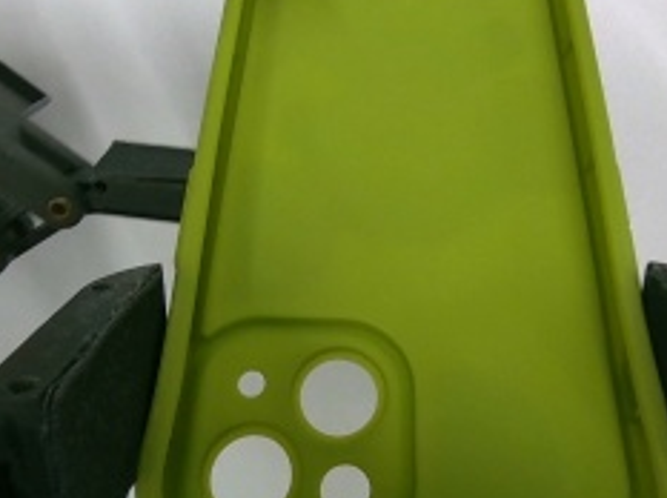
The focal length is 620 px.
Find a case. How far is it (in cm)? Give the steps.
Location: (416, 204)
Edge pixels: (178, 259), (634, 259)
Apparent span = 634 − 178 = 456 px
Real span ≈ 7.0 cm
Depth = focal length × real span / apparent span = 620 × 7.0 / 456 = 9.5 cm
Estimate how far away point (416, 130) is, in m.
0.115
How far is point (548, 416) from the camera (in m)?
0.090
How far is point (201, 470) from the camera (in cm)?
8.7
